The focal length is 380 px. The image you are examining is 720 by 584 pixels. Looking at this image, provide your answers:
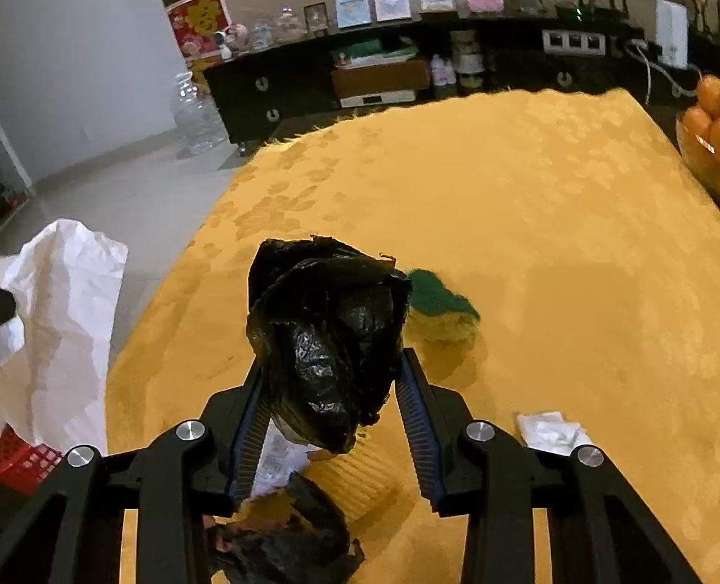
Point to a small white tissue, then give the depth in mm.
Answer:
(554, 433), 175 mm

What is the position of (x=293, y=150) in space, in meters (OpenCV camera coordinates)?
(-0.095, -0.204, 0.514)

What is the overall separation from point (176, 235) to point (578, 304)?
4.195ft

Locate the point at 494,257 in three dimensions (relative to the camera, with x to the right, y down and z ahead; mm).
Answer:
(111, -27, 297)

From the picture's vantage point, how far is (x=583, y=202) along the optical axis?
0.320 m

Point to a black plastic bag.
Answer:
(327, 332)

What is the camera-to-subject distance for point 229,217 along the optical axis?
16.67 inches

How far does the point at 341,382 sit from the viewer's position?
0.323ft

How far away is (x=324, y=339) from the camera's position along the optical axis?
0.321ft

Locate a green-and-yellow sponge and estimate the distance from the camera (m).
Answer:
(441, 308), 0.228 m

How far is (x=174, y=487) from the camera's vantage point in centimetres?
5.7

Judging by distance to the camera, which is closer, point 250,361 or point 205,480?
point 205,480

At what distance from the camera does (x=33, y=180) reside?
8.216 ft

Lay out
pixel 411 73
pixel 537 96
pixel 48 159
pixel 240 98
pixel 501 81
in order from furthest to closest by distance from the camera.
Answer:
pixel 48 159 > pixel 240 98 > pixel 411 73 > pixel 501 81 > pixel 537 96

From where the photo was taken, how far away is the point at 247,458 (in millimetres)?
78

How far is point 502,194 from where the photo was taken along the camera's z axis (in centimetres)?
35.2

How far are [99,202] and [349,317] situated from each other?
2233 millimetres

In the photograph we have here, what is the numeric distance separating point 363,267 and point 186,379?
228mm

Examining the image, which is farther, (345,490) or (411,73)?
(411,73)

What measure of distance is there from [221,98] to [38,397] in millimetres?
1491
